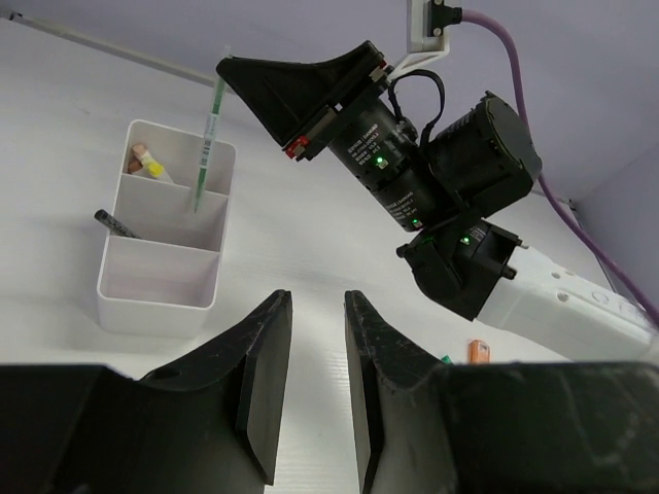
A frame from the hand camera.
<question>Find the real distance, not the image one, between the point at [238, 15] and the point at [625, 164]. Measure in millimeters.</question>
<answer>887</answer>
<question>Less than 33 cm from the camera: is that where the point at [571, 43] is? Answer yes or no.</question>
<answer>no</answer>
